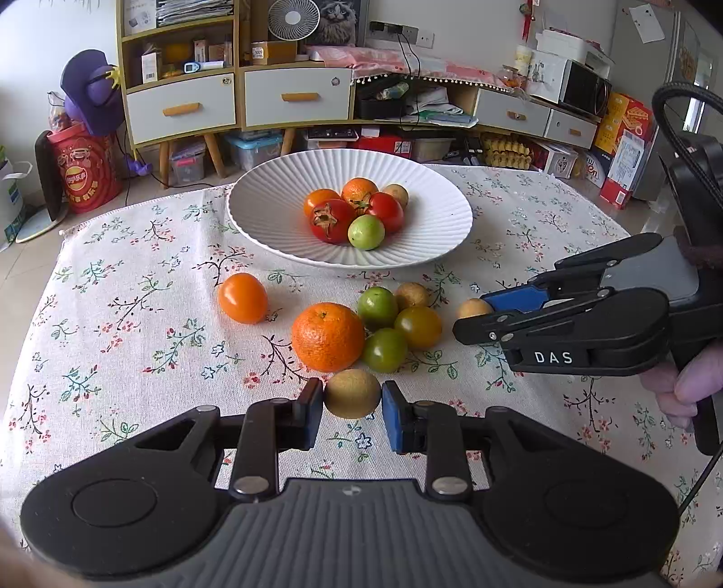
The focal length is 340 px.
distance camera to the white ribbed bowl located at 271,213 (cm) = 27.2
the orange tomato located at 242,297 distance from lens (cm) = 20.7
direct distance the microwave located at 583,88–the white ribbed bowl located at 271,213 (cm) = 177.3
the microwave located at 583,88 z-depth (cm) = 108.8
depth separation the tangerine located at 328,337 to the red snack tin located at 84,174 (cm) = 64.5
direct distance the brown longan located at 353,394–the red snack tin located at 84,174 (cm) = 125.6
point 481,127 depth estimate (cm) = 117.9
